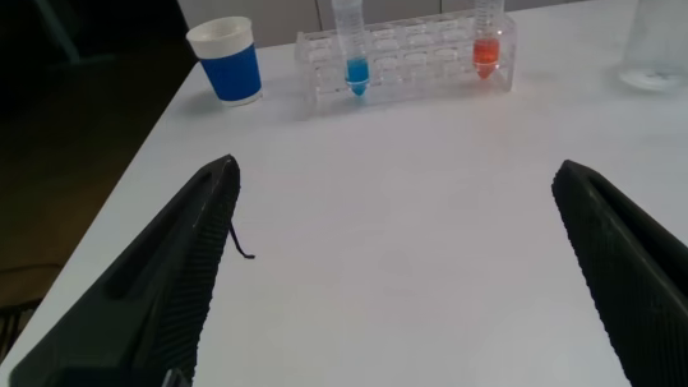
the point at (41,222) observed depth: 68.3 inches
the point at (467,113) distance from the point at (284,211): 8.8 inches
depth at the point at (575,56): 19.5 inches
